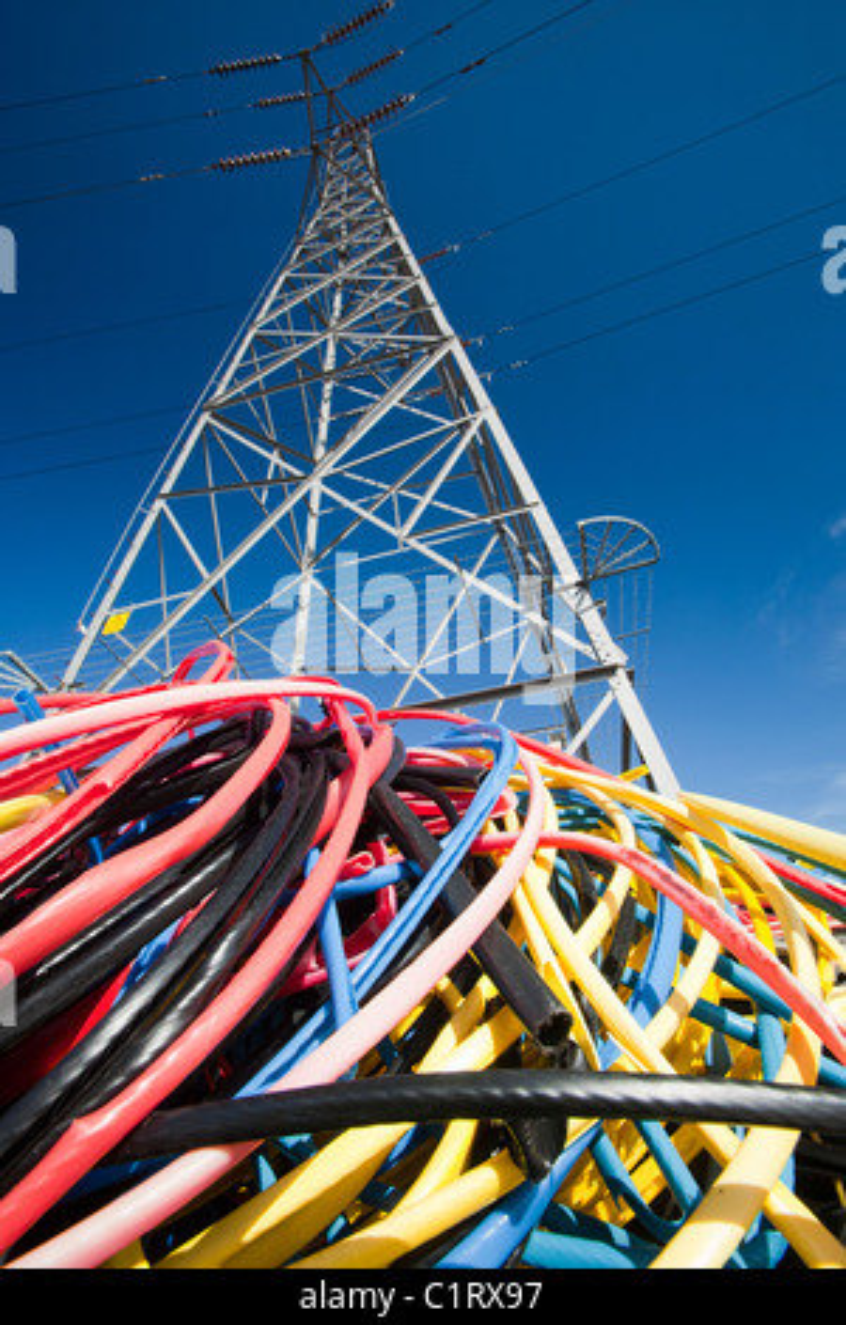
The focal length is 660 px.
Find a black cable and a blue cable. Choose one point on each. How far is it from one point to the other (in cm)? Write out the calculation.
Black cable: at (492, 940), depth ≈ 30.3 cm
Blue cable: at (410, 909), depth ≈ 32.9 cm
Difference in the image plane ≈ 3.8 cm
Depth difference = 32.9 - 30.3 = 2.6 cm
Straight-line distance = √(difference in the image plane² + depth difference²) = √(3.8² + 2.6²) = 4.6 cm
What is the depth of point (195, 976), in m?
0.275
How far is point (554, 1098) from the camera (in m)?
0.206
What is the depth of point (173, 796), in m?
0.418
